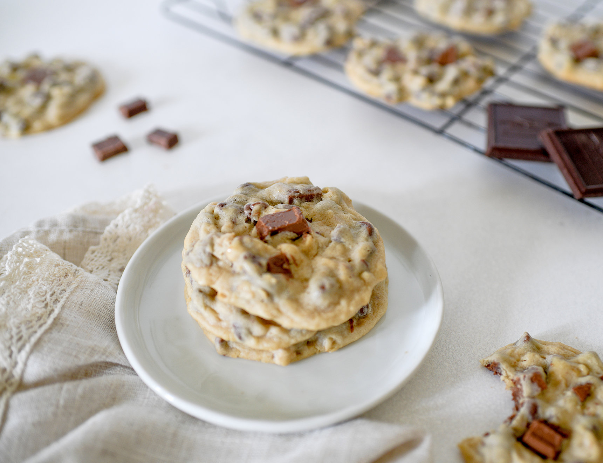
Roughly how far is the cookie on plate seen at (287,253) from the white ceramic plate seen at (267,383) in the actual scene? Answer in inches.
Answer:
About 2.3 in.
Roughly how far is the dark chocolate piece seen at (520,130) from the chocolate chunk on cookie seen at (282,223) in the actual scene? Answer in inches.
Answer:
About 7.7 in.
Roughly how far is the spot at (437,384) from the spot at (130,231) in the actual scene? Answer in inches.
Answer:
About 7.2 in.
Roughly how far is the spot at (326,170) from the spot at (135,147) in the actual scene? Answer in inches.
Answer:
About 5.5 in.
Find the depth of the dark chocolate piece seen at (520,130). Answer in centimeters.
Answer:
About 41.6 cm.
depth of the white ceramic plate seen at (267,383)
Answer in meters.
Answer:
About 0.292 m.
